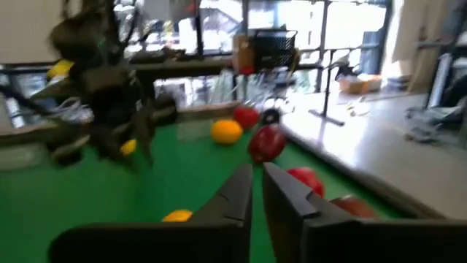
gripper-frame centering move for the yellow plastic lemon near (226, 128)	Left 4.0 cm, down 13.4 cm
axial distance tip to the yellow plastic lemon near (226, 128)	42.5 cm
